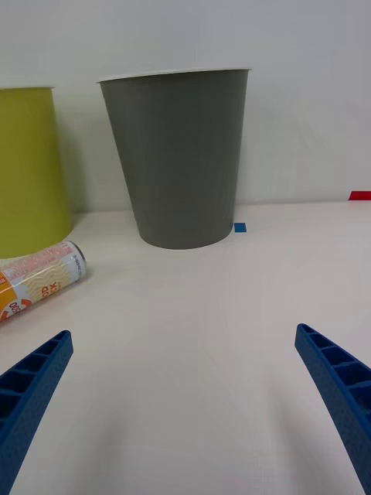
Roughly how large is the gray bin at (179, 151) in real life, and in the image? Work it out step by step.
True size ≈ 22.7 cm
Edges: (174, 72), (184, 248)
Size in the image = √((184 − 174)² + (248 − 72)²) = 176 px
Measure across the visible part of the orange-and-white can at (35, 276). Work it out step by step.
True size ≈ 5.1 cm
Edges: (25, 257), (46, 296)
Size in the image = √((46 − 25)² + (296 − 257)²) = 44 px
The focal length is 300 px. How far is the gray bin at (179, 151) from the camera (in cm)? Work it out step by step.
Depth = focal length × true size / size in the image = 300 × 22.7 / 176 = 38.7 cm
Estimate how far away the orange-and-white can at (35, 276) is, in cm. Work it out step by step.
Depth = focal length × true size / size in the image = 300 × 5.1 / 44 = 34.8 cm
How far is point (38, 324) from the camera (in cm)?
32.1
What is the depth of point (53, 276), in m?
0.346
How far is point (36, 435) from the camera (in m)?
0.214
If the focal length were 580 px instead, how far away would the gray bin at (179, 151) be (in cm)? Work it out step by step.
Depth = focal length × true size / size in the image = 580 × 22.7 / 176 = 74.8 cm
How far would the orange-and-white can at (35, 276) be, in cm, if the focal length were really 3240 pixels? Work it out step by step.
Depth = focal length × true size / size in the image = 3240 × 5.1 / 44 = 375.5 cm
